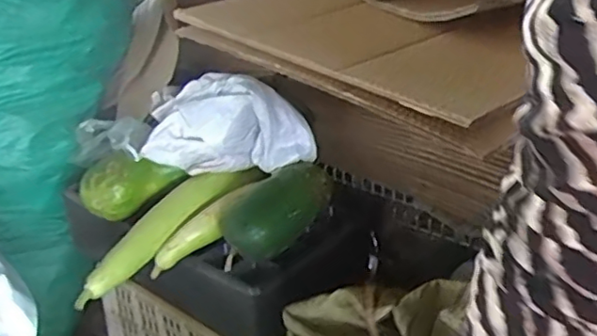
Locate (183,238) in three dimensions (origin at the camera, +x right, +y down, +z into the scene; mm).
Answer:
(-174, 107, 935)

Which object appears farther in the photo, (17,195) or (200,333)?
(17,195)

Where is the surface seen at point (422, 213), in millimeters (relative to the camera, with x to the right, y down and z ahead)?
(199, 72, 991)

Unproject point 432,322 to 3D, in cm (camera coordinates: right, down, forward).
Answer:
(15.9, 18.3, 73.5)

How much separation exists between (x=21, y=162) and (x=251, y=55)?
752 millimetres

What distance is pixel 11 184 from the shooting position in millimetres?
1205

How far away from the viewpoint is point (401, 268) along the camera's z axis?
1.548m

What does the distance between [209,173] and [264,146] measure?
0.367 feet

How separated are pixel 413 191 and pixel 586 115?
787 millimetres

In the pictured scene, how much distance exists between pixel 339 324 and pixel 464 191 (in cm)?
30.9

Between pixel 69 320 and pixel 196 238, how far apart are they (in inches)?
20.24

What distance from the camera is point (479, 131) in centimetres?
46.9

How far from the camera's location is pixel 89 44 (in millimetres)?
1241

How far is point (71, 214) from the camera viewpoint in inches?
45.49

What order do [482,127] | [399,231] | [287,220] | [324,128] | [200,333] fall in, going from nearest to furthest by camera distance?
[482,127] < [287,220] < [200,333] < [324,128] < [399,231]

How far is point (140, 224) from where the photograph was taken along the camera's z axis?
3.121 feet

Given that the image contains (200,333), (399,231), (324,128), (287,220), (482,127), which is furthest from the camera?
(399,231)

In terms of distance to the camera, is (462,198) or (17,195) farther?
(17,195)

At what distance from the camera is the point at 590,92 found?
0.204m

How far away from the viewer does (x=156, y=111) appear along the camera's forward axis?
1.069 metres

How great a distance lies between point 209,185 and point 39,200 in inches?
17.08

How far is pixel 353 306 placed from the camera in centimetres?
77.2

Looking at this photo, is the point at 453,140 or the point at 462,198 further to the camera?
the point at 462,198
